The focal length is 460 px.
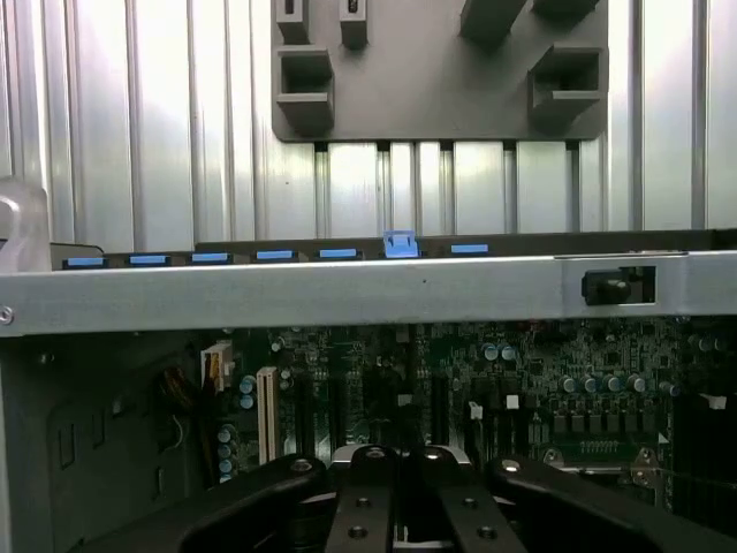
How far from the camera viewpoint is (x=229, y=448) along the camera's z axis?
27.2cm

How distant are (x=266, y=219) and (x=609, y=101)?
0.230 metres

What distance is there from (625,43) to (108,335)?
0.334m

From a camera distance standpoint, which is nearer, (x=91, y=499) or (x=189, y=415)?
(x=91, y=499)

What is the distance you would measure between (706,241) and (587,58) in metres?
0.129

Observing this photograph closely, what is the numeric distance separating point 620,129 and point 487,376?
0.177 metres

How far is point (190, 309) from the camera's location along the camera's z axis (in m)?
0.121

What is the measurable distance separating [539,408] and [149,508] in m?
0.216

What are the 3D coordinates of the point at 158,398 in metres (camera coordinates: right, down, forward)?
(-0.100, 0.056, 0.216)

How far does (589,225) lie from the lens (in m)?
0.285

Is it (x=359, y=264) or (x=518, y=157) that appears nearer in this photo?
(x=359, y=264)

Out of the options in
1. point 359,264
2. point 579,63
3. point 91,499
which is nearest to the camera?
point 359,264

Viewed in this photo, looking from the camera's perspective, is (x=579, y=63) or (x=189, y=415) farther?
(x=579, y=63)

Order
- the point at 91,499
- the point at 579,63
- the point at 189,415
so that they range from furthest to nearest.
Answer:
the point at 579,63 → the point at 189,415 → the point at 91,499

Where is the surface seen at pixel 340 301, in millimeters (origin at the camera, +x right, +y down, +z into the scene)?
(-7, 5, 121)

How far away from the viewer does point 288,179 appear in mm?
288

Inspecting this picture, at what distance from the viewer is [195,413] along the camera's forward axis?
214 mm

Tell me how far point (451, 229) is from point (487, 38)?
12.1cm

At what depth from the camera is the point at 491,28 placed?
272mm

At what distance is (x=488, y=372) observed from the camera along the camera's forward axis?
0.270 meters

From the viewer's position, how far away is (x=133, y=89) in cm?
28.9

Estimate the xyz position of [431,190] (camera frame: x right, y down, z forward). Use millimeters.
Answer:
(40, -58, 287)

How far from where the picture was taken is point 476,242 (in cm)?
27.1
